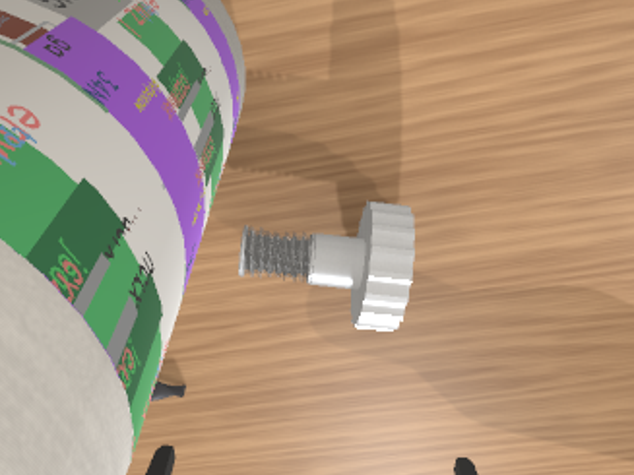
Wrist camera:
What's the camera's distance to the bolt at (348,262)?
~6.9 inches.
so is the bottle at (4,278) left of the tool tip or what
Yep.
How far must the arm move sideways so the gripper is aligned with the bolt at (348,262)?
0.3 inches right.
